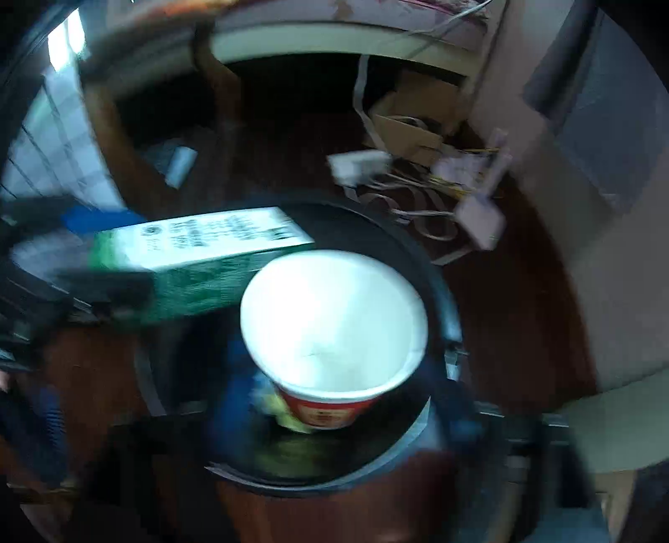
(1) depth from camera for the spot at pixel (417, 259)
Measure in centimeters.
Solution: Approx. 20.0 cm.
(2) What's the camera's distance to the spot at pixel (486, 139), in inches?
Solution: Approx. 24.7 in.
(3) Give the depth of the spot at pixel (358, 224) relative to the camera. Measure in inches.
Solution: Approx. 8.9 in.
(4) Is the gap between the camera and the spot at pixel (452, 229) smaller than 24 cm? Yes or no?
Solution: No.
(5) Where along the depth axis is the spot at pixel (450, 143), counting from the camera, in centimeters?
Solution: Approx. 67.9 cm.
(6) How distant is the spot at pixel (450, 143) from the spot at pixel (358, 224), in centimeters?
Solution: Approx. 70.5 cm.
